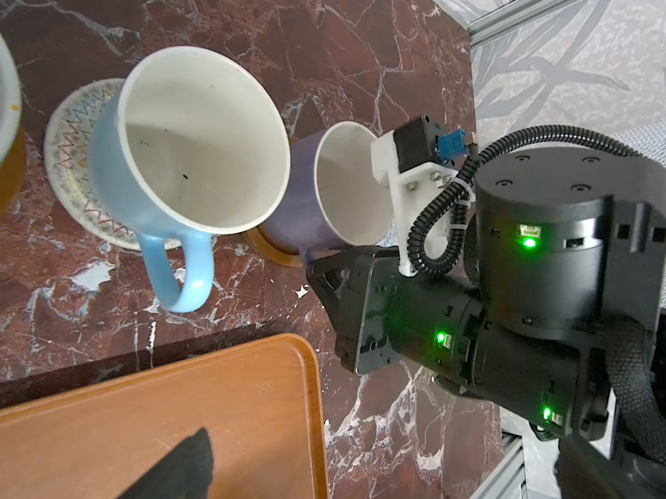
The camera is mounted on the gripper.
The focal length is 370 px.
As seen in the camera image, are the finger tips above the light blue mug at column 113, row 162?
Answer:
No.
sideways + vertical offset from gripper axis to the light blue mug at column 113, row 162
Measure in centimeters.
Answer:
Aligning the claw with the light blue mug at column 113, row 162 in the gripper frame takes 11.5 cm left and 4.6 cm up.
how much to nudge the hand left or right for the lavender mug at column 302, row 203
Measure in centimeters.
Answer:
The left/right gap between the gripper fingers and the lavender mug at column 302, row 203 measures 5.3 cm left.
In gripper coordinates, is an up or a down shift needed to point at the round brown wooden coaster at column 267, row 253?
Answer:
In the gripper's frame, pointing straight at the round brown wooden coaster at column 267, row 253 requires the gripper to move down.
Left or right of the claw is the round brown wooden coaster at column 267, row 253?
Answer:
The lateral correction needed for the round brown wooden coaster is to the left.
